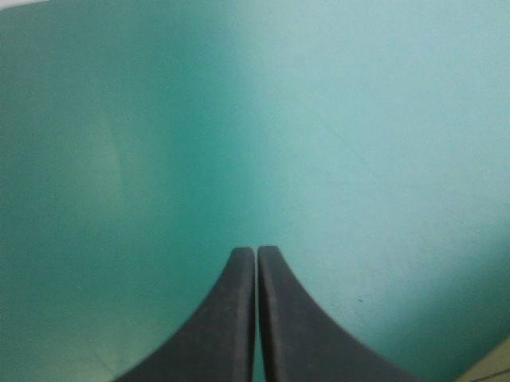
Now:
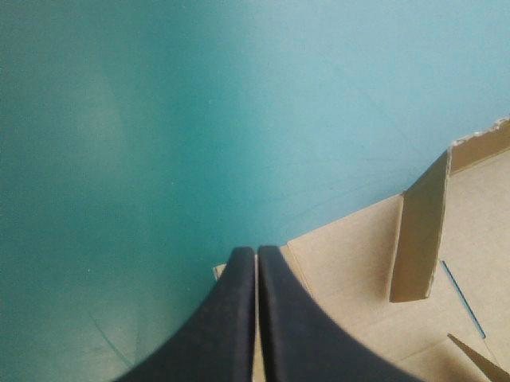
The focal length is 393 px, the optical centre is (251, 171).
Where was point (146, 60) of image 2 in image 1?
[143, 109]
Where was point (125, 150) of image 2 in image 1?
[119, 190]
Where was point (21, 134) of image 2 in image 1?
[26, 174]
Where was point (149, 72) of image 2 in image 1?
[145, 120]
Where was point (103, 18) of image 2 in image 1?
[108, 73]
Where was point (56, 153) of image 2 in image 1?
[55, 192]
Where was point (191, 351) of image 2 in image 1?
on the gripper
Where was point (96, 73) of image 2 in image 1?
[97, 120]
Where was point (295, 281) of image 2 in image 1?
on the gripper
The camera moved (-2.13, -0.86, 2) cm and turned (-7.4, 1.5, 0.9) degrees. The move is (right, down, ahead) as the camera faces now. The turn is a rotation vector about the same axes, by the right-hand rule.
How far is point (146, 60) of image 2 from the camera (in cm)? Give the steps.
In image 1: (143, 109)
Lens distortion: small
Corrected for the turn = (143, 109) rotated by (7.4, -1.5, -0.9) degrees = (127, 57)
Shift in x = 127 - 146 = -19 px
Pixels from centre = 127 - 251 = -124 px
Depth = (focal length * move right - pixels from centre * move ahead) / shift = (393 * (-2.13) - (-124) * 2) / (-19) = (-837.09 - (-248)) / (-19) = -589.09 / (-19) = 31.0 cm
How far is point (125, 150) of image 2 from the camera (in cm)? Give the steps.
In image 1: (119, 190)
Lens distortion: small
Corrected for the turn = (119, 190) rotated by (7.4, -1.5, -0.9) degrees = (107, 141)
Shift in x = 107 - 125 = -18 px
Pixels from centre = 107 - 251 = -144 px
Depth = (focal length * move right - pixels from centre * move ahead) / shift = (393 * (-2.13) - (-144) * 2) / (-18) = (-837.09 - (-288)) / (-18) = -549.09 / (-18) = 30.5 cm
